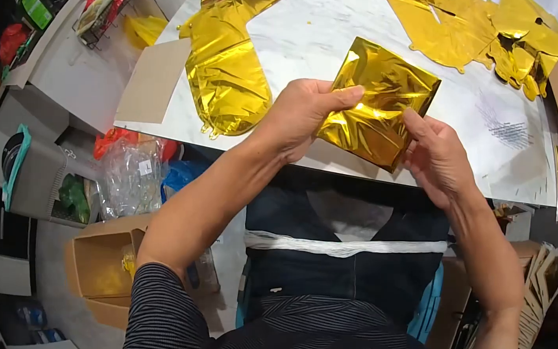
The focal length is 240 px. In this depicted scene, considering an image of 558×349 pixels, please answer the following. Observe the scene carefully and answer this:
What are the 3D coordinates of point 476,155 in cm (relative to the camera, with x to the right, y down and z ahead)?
(31.7, -2.2, 29.6)

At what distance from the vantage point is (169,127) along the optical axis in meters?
0.412

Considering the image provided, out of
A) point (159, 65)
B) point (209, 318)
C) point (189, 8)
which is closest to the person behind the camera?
point (159, 65)

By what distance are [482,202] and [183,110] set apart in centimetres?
49.1

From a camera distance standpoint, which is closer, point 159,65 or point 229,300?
point 159,65

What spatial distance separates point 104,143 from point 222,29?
781mm

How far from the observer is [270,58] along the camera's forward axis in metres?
0.404

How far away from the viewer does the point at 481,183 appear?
0.936ft

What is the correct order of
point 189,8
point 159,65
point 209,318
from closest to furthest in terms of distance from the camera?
point 159,65 → point 189,8 → point 209,318

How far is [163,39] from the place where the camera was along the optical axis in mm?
488

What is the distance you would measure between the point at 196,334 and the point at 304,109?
26.5 centimetres

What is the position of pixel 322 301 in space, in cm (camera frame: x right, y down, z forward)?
(7.2, 23.3, 39.2)

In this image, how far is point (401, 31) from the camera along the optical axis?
374 mm

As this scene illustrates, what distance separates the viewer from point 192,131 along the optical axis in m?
0.398

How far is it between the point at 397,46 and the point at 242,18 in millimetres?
338

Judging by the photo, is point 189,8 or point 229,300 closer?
point 189,8

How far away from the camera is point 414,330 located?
50.0cm

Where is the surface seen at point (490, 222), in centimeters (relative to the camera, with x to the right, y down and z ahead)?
(26.0, 7.0, 21.3)

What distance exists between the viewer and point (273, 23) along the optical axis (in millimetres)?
429

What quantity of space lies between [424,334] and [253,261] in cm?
52.2

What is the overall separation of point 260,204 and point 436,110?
0.408m

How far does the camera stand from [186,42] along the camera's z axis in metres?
0.464

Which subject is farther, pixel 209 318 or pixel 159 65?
pixel 209 318
